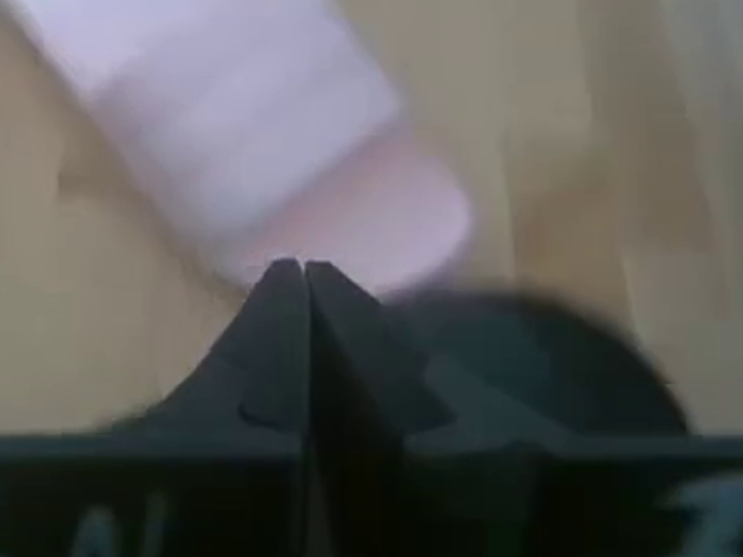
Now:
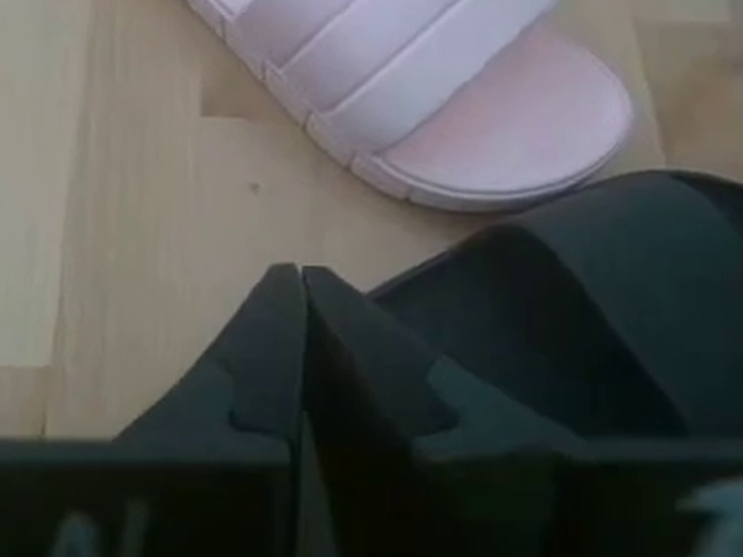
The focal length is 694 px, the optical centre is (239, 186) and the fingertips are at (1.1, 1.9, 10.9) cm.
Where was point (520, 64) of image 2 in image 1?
[370, 166]
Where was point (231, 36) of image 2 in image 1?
[94, 115]
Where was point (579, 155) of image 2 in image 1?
[413, 262]
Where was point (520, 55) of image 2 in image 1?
[371, 158]
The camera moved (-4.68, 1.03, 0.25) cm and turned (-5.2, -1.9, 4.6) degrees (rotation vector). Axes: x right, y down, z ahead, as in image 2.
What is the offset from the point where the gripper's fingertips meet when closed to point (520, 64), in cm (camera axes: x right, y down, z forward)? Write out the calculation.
In image 1: (370, 166)
Lens distortion: small
With the camera's turn undone = (370, 166) rotated by (5.2, 1.9, -4.6) degrees = (390, 91)
Shift in x = 390 - 520 = -130 px
Pixels from centre = 390 - 239 = 151 px
Depth = (focal length · move right - pixels from centre · move ahead) / shift = (694 · (-4.68) - 151 · 0.25) / (-130) = (-3247.92 - 37.75) / (-130) = -3285.67 / (-130) = 25.3 cm
Right of the camera = (x - centre x) · depth / focal length = (520 - 239) · 25.3 / 694 = 10.2 cm
Down from the camera = (y - centre y) · depth / focal length = (64 - 186) · 25.3 / 694 = -4.4 cm
From the fingertips = (right, down, depth) - fingertips = (10.2, -4.4, 25.3) - (1.1, 1.9, 10.9) = (9.1, -6.3, 14.4) cm
Between the fingers? no
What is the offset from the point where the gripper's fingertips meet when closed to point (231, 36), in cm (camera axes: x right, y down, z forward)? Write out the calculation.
In image 1: (94, 115)
Lens distortion: small
With the camera's turn undone = (94, 115) rotated by (5.2, 1.9, -4.6) degrees = (108, 62)
Shift in x = 108 - 231 = -123 px
Pixels from centre = 108 - 239 = -131 px
Depth = (focal length · move right - pixels from centre · move ahead) / shift = (694 · (-4.68) - (-131) · 0.25) / (-123) = (-3247.92 - (-32.75)) / (-123) = -3215.17 / (-123) = 26.1 cm
Right of the camera = (x - centre x) · depth / focal length = (231 - 239) · 26.1 / 694 = -0.3 cm
Down from the camera = (y - centre y) · depth / focal length = (36 - 186) · 26.1 / 694 = -5.6 cm
From the fingertips = (right, down, depth) - fingertips = (-0.3, -5.6, 26.1) - (1.1, 1.9, 10.9) = (-1.4, -7.5, 15.2) cm
Between the fingers? no
